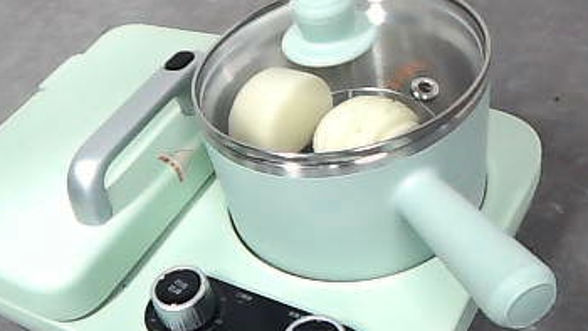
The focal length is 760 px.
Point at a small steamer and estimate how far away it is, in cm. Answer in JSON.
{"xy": [348, 205], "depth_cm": 37.2}
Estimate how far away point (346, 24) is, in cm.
38.0
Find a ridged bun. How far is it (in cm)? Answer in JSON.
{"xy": [367, 121], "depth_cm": 40.2}
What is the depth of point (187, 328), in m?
0.412
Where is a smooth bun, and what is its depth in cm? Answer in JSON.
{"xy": [279, 108], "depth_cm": 43.0}
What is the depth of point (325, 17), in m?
0.376
